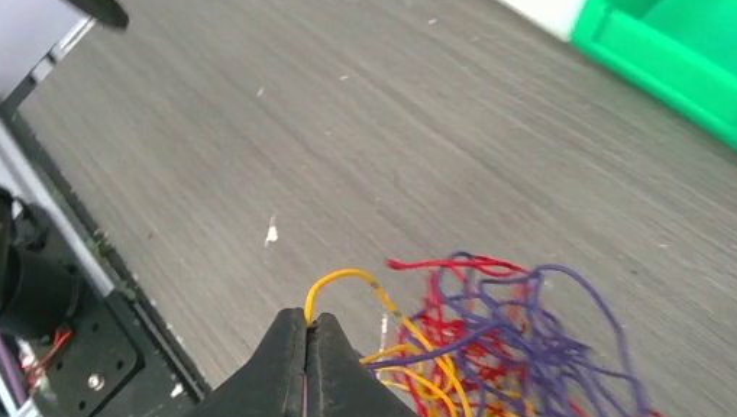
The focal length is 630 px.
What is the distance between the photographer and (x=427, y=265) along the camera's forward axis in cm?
38.7

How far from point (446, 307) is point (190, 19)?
0.349 m

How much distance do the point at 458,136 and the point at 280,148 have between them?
131 millimetres

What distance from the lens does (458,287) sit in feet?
1.235

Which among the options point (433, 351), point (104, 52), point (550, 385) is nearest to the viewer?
point (550, 385)

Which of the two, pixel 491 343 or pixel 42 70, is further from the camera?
pixel 42 70

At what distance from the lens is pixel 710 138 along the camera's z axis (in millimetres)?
363

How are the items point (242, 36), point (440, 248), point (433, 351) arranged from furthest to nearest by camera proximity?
1. point (242, 36)
2. point (440, 248)
3. point (433, 351)

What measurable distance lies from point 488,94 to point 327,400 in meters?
0.358

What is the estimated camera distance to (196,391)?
41.3 cm

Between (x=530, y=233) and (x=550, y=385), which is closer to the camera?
(x=550, y=385)

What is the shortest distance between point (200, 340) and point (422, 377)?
0.159 m

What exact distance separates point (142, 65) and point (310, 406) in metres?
0.523

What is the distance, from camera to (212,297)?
0.432 m

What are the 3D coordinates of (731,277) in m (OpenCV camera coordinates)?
(0.185, 0.036, 0.332)

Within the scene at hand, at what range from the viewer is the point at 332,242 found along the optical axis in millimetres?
417

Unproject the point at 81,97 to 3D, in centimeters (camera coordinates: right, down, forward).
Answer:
(-26.3, -10.2, 56.0)

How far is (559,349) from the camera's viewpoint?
344mm

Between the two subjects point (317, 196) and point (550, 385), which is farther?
point (317, 196)

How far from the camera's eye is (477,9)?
17.70 inches

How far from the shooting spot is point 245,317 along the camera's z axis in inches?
16.41

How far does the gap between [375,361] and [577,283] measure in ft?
0.400

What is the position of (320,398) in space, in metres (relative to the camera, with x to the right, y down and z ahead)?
(-0.007, 0.027, 0.088)
